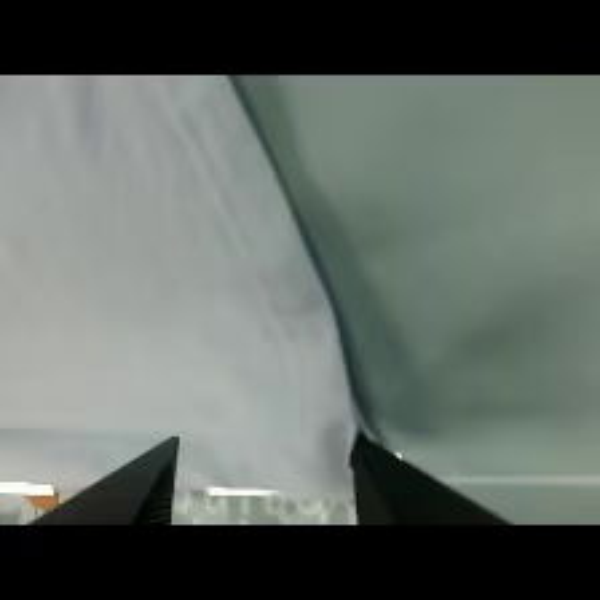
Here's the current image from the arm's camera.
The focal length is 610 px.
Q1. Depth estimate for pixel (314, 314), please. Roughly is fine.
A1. That's 16 cm.

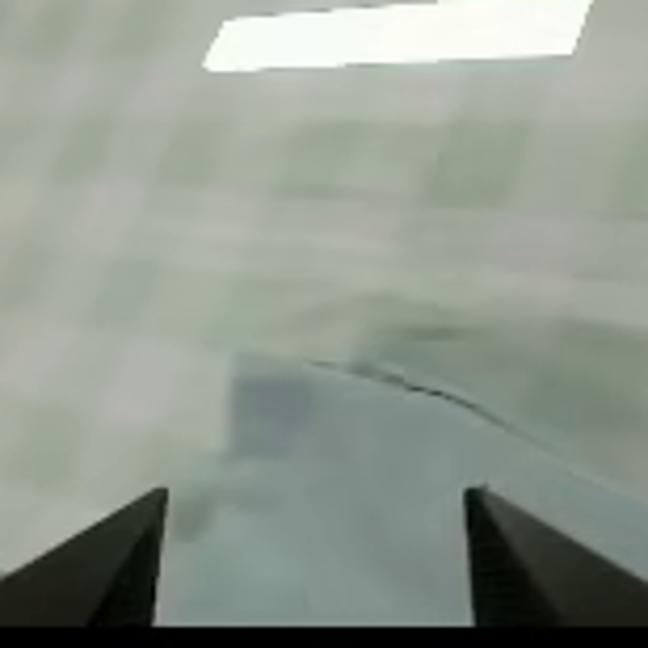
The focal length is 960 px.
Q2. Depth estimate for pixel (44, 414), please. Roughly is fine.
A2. That's 42 cm.

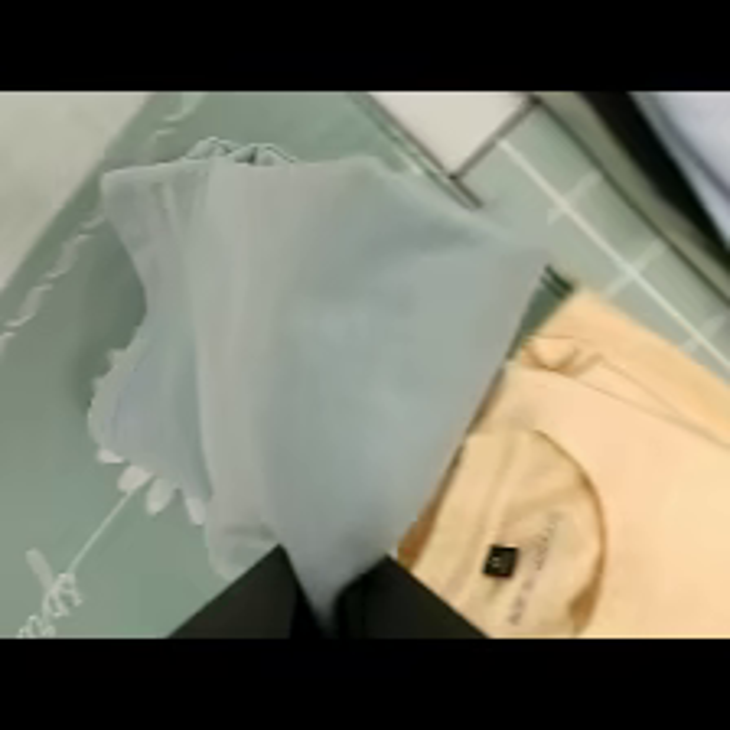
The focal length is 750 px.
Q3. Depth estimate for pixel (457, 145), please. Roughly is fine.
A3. That's 38 cm.

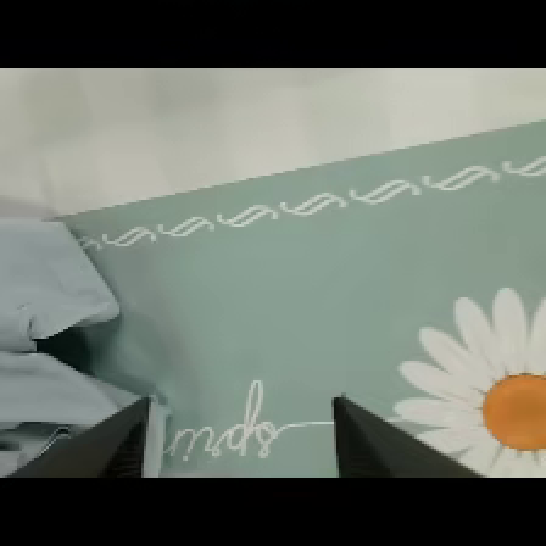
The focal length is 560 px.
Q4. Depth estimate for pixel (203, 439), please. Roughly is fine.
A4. That's 32 cm.

